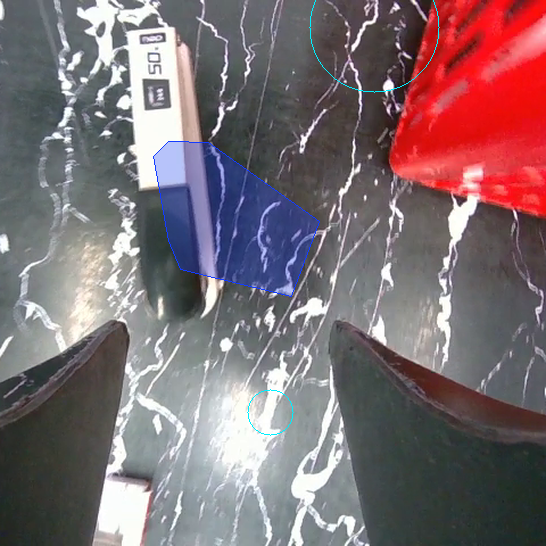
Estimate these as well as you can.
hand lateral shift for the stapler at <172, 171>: Left by 2.7 centimeters.
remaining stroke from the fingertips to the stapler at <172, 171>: 9.0 centimeters.
